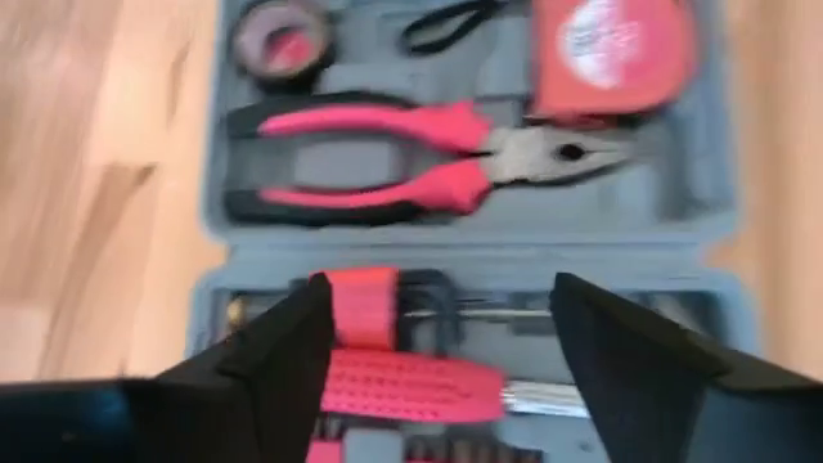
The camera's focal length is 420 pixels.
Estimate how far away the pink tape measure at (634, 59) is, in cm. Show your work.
Real size ≈ 6.5 cm
Opposite edges: (535, 59), (695, 59)
Apparent size = 695 - 535 = 160 px
Depth = focal length · real size / apparent size = 420 · 6.5 / 160 = 17.1 cm
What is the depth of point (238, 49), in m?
0.207
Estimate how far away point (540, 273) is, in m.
0.171
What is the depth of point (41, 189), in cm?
20.9
